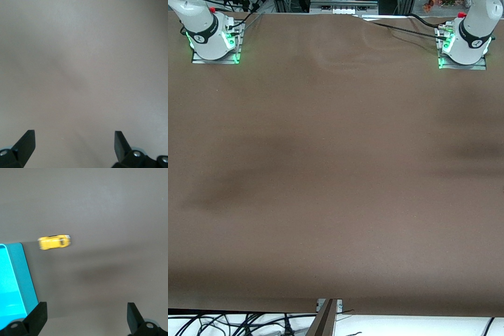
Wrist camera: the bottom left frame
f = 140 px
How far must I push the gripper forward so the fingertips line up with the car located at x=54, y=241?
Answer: 33.1 centimeters.
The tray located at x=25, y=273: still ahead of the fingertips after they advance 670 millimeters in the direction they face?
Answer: Nope.
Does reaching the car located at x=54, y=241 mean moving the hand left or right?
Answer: Left.
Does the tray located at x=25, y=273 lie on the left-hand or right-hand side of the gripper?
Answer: Left.
